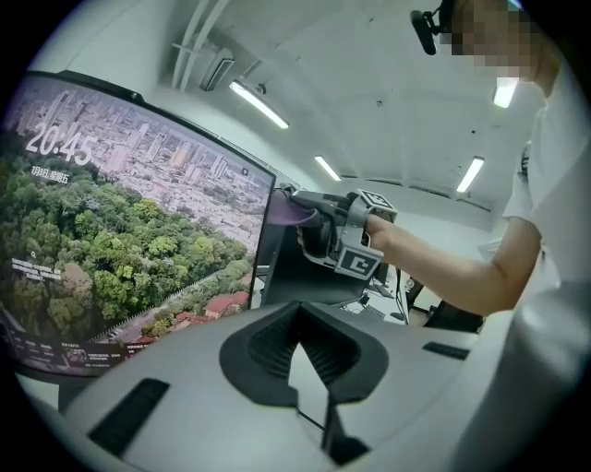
Operator: Give me the depth of the point seen at (291, 214). Give it in millimetres. Leave out the unit.
Robot: 234
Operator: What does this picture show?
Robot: In a room with ceiling lights, a person with a blurred face holds a dark handheld device with black and white markers next to a monitor showing a city and trees, with gripper jaws at the bottom of the view.
Operator: what depth is pixel (251, 275) at
Give it in millimetres. Leave out the unit.
Robot: 208
Operator: Pixel (176, 276) or pixel (289, 260), which one's closer?
Robot: pixel (176, 276)
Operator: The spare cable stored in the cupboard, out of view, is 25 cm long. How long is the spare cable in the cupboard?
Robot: 25 cm.
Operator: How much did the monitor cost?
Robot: I can't tell its price from the photo.
